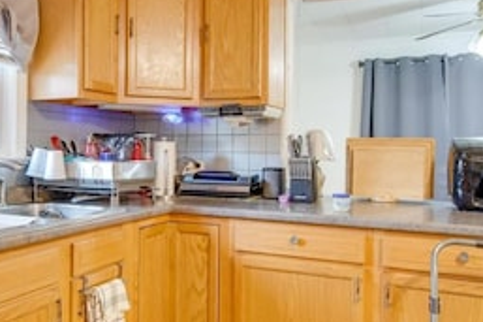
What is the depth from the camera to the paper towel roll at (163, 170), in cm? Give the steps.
Opposite edges: (165, 139), (165, 201)
True size parallel to the image plane ≈ 32.3 cm
Size in pixels = 201 − 139 = 62 px
Focal length ≈ 470 px
Depth = focal length × true size ÷ size in pixels = 470 × 32.3 ÷ 62 = 244.9 cm
